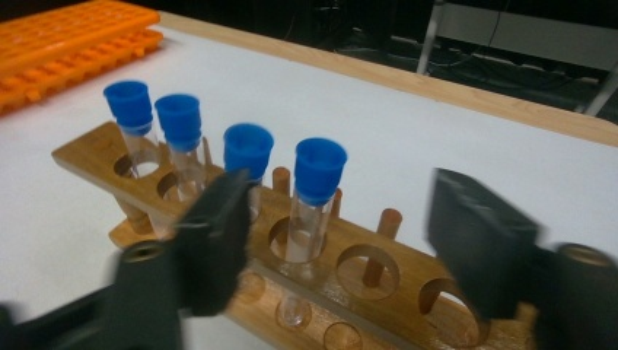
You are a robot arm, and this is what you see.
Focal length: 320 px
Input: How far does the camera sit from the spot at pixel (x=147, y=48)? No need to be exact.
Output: about 18 inches
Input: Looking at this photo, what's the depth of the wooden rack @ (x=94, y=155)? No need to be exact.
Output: about 6 inches
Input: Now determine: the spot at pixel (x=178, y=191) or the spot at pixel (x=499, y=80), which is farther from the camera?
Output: the spot at pixel (x=499, y=80)
